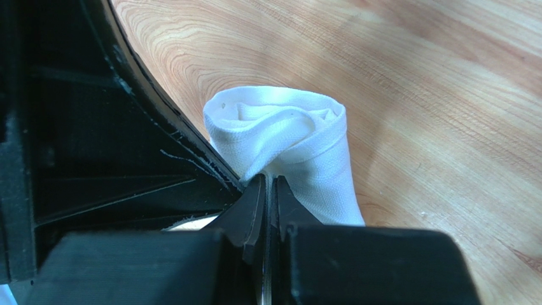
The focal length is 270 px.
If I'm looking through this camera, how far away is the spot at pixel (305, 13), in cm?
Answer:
16.4 centimeters
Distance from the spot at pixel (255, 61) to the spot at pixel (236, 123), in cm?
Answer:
6.2 centimeters
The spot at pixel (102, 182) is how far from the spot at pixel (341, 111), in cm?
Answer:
10.8 centimeters
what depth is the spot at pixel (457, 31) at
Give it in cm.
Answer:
13.1 centimeters
